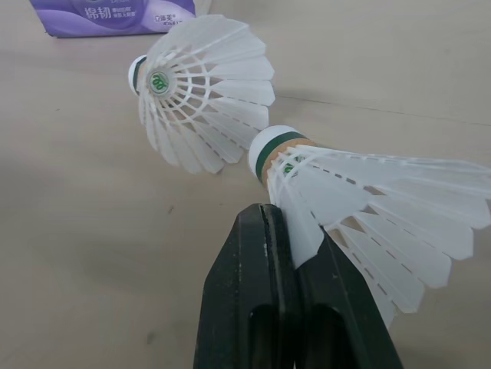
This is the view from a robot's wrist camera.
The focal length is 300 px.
The estimated distance from the shuttlecock near (202, 84) to the green-banded cork near (273, 141) is 6 cm.
The green-banded cork near (273, 141) is at a depth of 12 cm.
The shuttlecock near (202, 84) is roughly 7 cm across.
